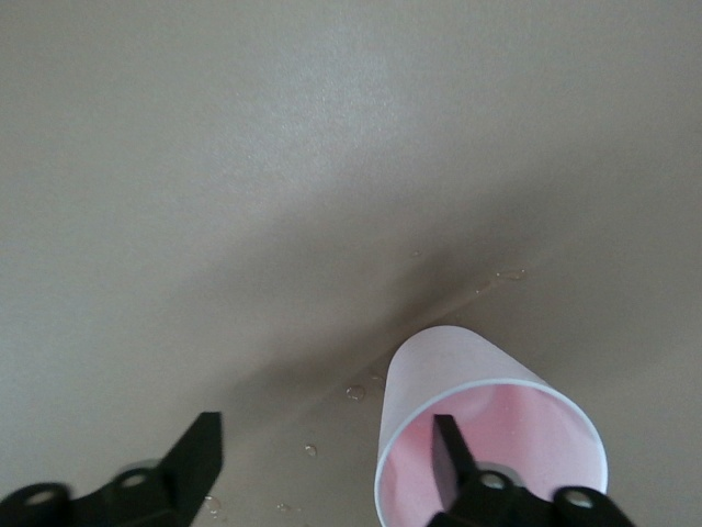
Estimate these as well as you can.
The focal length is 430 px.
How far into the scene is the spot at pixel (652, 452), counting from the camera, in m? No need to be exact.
Somewhere near 0.23 m.
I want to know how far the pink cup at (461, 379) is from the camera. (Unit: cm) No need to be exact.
Depth: 13 cm.
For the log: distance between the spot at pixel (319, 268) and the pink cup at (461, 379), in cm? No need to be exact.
I get 9 cm.
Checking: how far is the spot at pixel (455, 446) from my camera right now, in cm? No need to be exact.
The spot at pixel (455, 446) sits about 13 cm away.
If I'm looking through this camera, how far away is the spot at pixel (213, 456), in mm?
It's roughly 146 mm from the lens.
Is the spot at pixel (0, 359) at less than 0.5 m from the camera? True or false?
True
